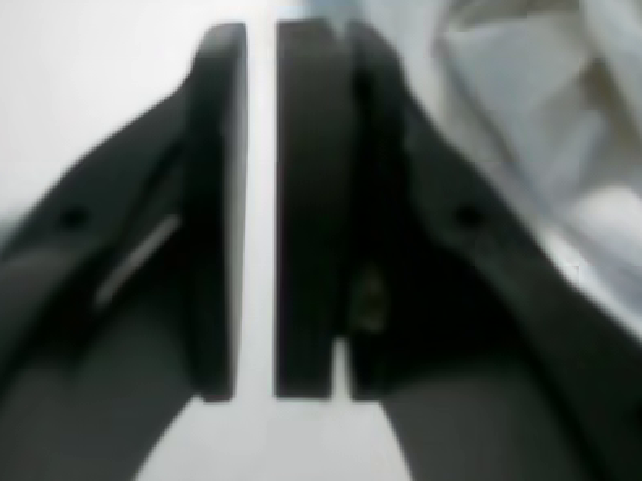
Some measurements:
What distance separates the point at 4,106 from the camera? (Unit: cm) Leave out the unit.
13.8

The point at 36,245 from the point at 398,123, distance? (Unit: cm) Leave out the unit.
4.0

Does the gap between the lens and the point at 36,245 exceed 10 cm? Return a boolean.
False

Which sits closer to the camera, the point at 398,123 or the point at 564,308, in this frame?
point at 564,308

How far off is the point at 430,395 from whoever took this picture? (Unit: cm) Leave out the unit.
9.1

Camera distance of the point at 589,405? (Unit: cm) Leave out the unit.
6.6

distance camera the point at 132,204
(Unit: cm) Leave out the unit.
8.5

